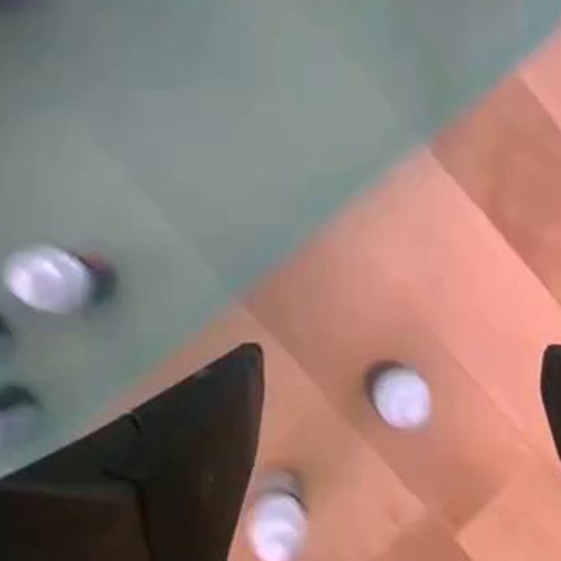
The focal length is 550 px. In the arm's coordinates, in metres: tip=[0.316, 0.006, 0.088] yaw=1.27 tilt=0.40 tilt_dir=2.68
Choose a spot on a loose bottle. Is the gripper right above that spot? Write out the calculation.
Loose bottle: at (398, 395)
Spot straight below the gripper: (370, 344)
Error right in the image ≈ 0.008 m
Error up in the image ≈ -0.015 m
Image right, in the arm's axes = (cos(yaw), sin(yaw)) = (cos(1.27), sin(1.27)) = (0.296, 0.955)
Image up, in the arm's axes = (-sin(yaw), cos(yaw)) = (-0.955, 0.296)
Move = error right * image right + error up * image up = 0.008 * (0.296, 0.955) + (-0.015) * (-0.955, 0.296) = (0.017, 0.003) m
New position = tip + move = (0.316, 0.006) + (0.017, 0.003) = (0.333, 0.009) m
Distance to move = sqrt(0.017^2 + 0.003^2) = 0.017 m
Lined up (within 0.02 m)? 0.017 < 0.02, so yes
